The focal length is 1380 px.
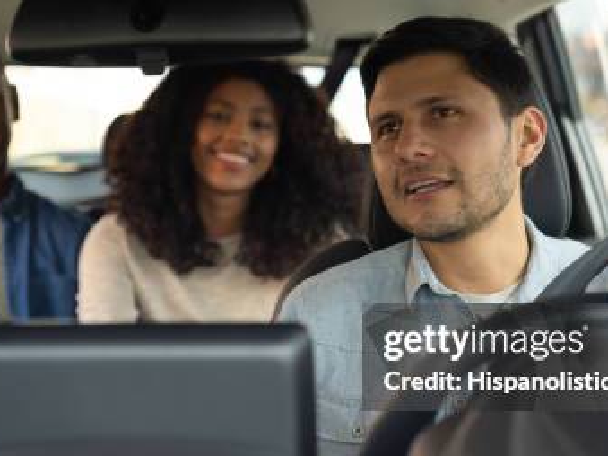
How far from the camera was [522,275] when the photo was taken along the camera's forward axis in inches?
47.2

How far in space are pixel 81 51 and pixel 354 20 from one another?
46cm

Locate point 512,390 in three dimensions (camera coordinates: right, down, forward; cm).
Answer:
(16, 13, 110)

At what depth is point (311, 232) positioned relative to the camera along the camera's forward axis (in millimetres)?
1824

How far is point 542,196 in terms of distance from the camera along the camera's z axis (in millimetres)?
1246

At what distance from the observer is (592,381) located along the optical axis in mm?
1090

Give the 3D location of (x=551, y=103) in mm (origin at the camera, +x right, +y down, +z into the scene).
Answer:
(229, -115, 1285)

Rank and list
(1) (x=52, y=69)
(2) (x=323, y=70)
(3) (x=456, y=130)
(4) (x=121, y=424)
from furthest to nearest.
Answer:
1. (2) (x=323, y=70)
2. (1) (x=52, y=69)
3. (3) (x=456, y=130)
4. (4) (x=121, y=424)

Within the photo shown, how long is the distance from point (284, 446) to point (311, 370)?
0.07 meters

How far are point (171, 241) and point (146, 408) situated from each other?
1.25m

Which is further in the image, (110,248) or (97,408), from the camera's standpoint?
(110,248)

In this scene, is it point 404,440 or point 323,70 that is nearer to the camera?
point 404,440

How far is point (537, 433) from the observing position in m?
1.05

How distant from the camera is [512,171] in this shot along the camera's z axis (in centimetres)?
122

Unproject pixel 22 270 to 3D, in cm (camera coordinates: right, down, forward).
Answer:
(-42, 6, 206)

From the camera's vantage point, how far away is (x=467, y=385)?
1118 millimetres

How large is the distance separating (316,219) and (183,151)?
1.66 ft

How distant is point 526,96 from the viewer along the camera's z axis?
124 centimetres

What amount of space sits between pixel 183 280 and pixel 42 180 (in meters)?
0.69

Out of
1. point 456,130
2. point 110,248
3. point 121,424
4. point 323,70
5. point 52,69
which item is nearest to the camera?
point 121,424

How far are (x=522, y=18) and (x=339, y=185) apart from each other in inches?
12.5

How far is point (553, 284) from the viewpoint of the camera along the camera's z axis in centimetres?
118

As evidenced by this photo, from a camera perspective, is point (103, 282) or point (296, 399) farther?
point (103, 282)
